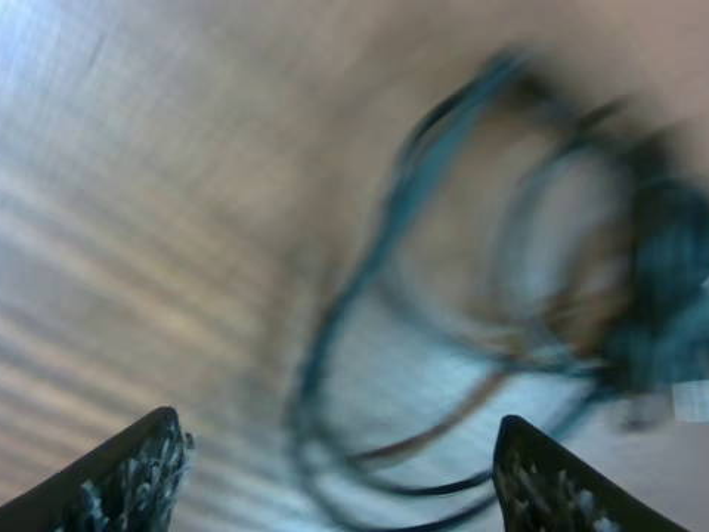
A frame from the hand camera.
the surface at (585,296) depth from viewpoint - 0.18 meters.
deeper of the surface at (11,269) and the surface at (327,423) - The surface at (327,423).
deeper object, the surface at (361,461) vs the surface at (112,494) - The surface at (361,461).
lens-to-surface at (334,367) distance - 0.14 meters.
the surface at (628,420) distance from the surface at (361,461) - 0.12 meters.
depth of the surface at (628,420) - 0.20 meters.
d(the surface at (11,269), the surface at (327,423)) - 0.09 meters.
range the surface at (334,367) to the surface at (585,296) - 0.10 meters.
